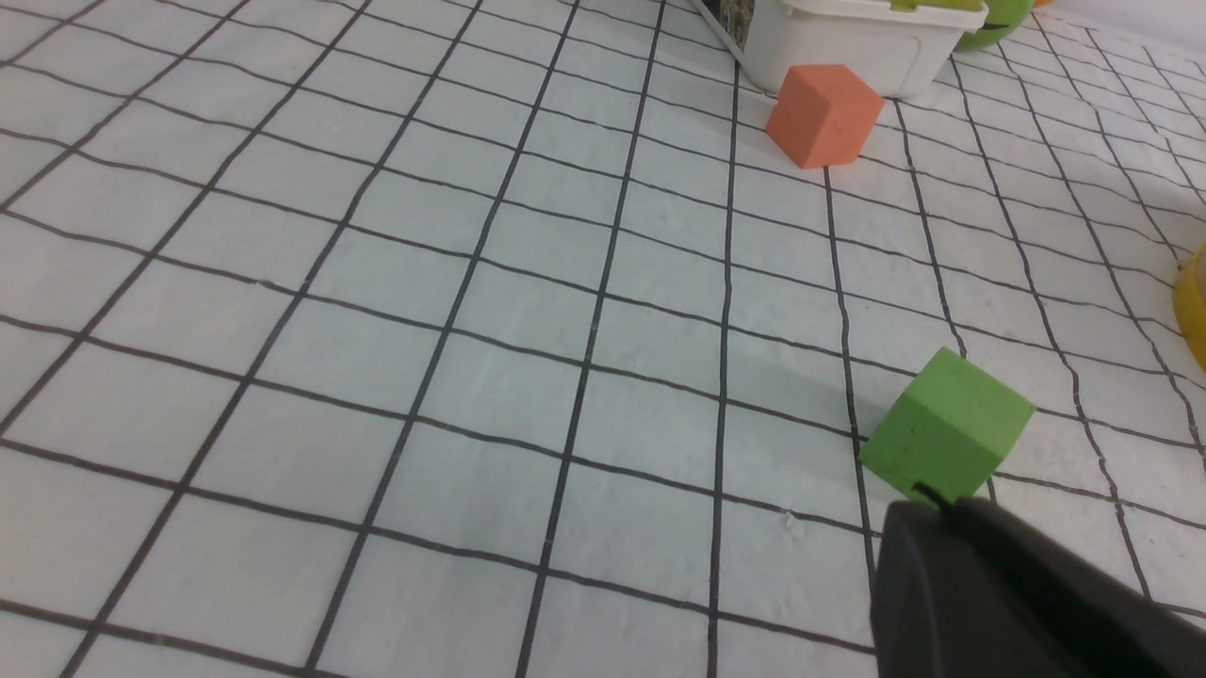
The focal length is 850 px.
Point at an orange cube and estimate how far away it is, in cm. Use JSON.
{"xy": [823, 116], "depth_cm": 38.1}
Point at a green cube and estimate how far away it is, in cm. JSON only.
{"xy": [946, 439], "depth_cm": 25.3}
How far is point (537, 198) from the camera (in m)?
0.336
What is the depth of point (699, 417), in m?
0.273
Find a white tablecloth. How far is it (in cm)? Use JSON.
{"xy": [396, 283], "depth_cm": 28.4}
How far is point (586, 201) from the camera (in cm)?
34.2
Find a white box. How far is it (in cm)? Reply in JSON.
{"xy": [839, 43], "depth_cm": 42.6}
